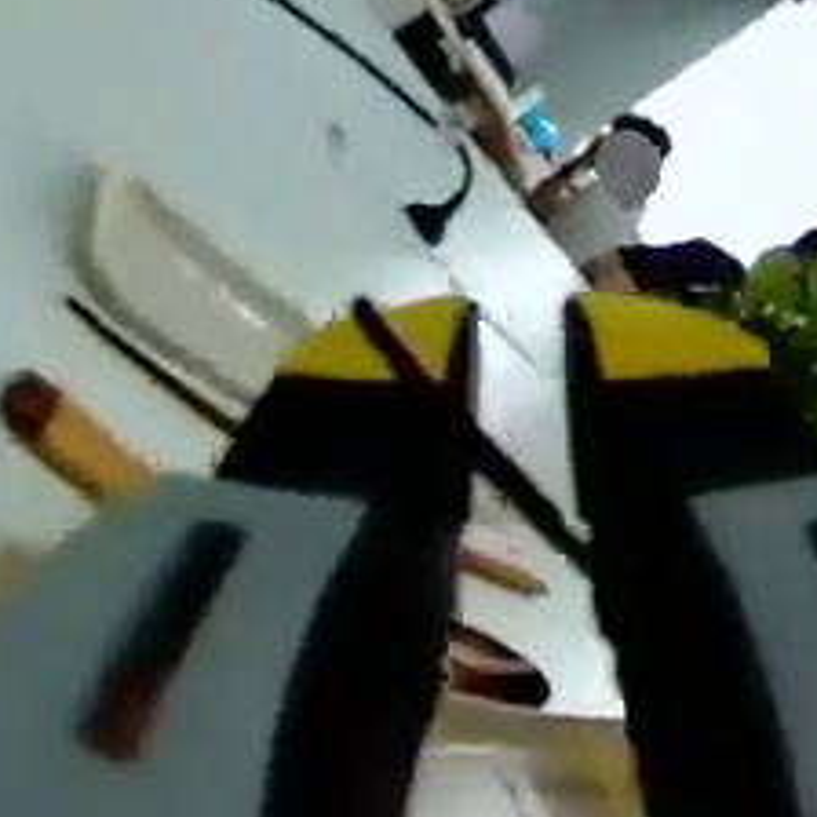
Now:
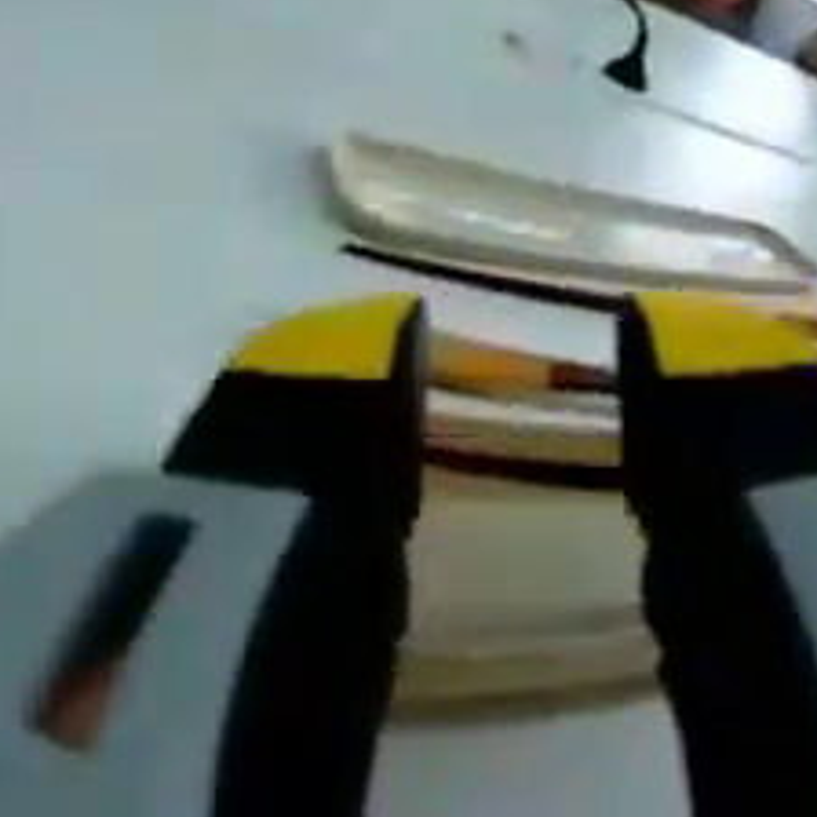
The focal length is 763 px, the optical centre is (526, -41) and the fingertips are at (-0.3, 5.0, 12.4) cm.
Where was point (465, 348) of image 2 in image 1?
[111, 452]
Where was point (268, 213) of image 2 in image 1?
[24, 235]
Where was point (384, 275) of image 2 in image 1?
[95, 344]
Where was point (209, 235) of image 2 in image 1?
out of view
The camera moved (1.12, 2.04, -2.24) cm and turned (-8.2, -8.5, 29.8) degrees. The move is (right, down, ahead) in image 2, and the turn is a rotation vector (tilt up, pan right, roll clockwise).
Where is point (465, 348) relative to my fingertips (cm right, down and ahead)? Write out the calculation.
Same point in image 1: (111, 452)
Lens distortion: too large to triangulate
Estimated depth ~ 16.2 cm
Right of the camera ~ -1.4 cm
Down from the camera ~ 9.1 cm
From the fingertips = (right, down, depth) - fingertips = (-1.4, 9.1, 16.2) - (-0.3, 5.0, 12.4) = (-1.1, 4.1, 3.8) cm
Would closing now pinch that exact spot? no
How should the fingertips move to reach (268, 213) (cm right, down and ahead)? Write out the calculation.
Same point in image 1: (24, 235)
Lens distortion: too large to triangulate
Estimated depth ~ 18.9 cm
Right of the camera ~ -7.0 cm
Down from the camera ~ 6.8 cm
From the fingertips = (right, down, depth) - fingertips = (-7.0, 6.8, 18.9) - (-0.3, 5.0, 12.4) = (-6.7, 1.8, 6.5) cm
Would closing now pinch that exact spot? no
